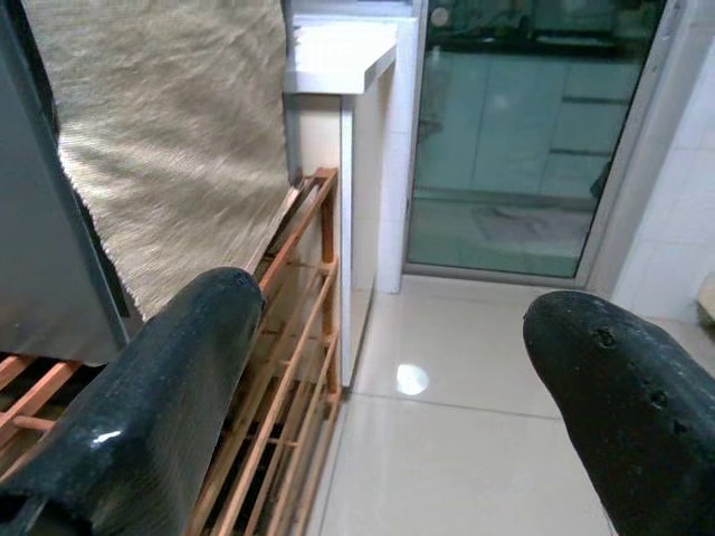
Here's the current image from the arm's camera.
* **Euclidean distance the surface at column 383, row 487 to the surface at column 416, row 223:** 82 cm.
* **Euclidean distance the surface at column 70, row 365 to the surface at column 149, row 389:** 39 cm.
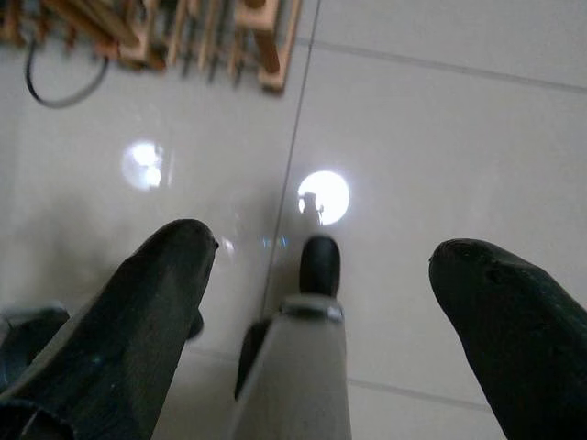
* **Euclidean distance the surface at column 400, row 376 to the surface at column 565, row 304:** 70 cm.
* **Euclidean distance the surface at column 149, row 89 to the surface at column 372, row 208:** 46 cm.
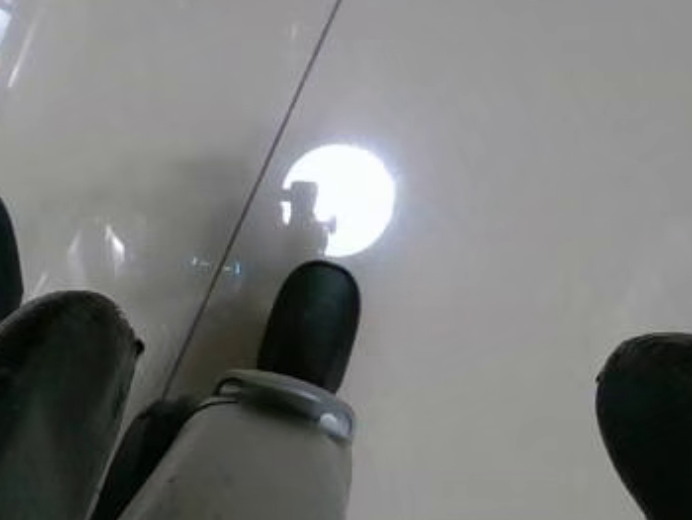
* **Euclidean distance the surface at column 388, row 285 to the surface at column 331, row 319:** 6 cm.
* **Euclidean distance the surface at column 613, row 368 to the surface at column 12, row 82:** 63 cm.
